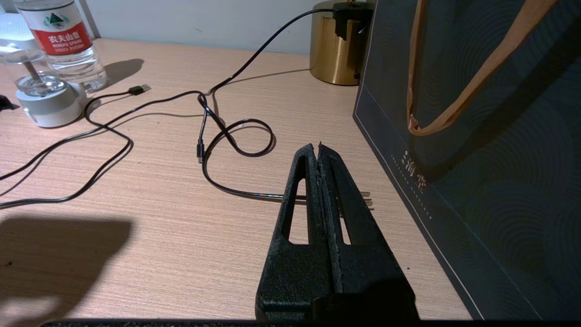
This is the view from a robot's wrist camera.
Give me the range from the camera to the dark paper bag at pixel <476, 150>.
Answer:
20.2cm
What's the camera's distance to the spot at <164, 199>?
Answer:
30.6cm
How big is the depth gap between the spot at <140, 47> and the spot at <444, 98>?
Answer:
37.5cm
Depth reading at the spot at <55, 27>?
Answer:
39.3cm
